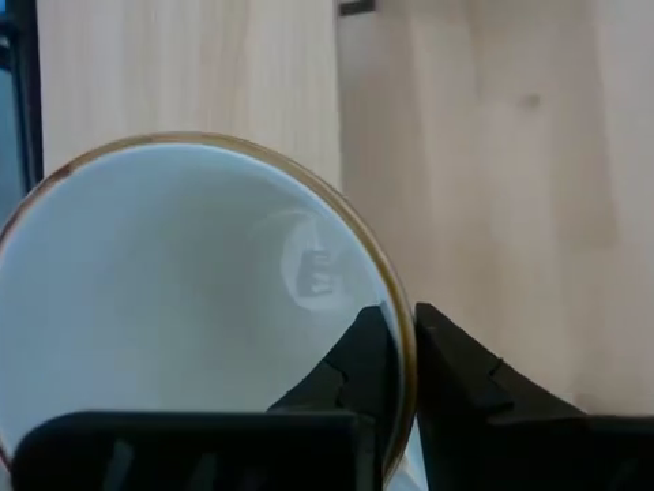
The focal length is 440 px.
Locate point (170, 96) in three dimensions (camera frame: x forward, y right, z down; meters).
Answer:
(0.270, -0.092, -0.089)

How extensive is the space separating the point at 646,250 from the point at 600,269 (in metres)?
0.037

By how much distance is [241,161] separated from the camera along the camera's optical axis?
0.322ft

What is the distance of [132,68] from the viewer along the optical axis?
0.278 m

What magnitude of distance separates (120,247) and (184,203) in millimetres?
21

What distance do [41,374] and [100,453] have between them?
0.312ft

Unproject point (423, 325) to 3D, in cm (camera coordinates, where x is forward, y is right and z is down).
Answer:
(9.0, 2.0, 1.6)

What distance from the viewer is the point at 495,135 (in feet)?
1.169

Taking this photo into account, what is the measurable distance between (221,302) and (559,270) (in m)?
0.296

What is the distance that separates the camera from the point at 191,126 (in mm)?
266

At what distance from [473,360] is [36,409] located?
0.107 m

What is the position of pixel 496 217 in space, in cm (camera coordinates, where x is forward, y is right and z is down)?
(35.5, 14.0, -2.3)

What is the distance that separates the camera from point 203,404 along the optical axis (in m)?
0.135

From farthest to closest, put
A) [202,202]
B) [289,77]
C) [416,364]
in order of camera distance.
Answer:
[289,77] → [202,202] → [416,364]

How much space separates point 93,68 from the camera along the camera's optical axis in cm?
28.7

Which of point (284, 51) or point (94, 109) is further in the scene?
point (94, 109)

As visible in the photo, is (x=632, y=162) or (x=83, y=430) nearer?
(x=83, y=430)

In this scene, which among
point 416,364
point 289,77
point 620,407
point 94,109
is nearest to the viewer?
point 416,364

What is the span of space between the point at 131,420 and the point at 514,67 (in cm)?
39.3

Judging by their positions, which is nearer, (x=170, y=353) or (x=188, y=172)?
(x=188, y=172)

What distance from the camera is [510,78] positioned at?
353 mm

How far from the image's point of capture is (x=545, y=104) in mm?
345

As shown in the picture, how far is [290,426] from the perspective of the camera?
0.035 m
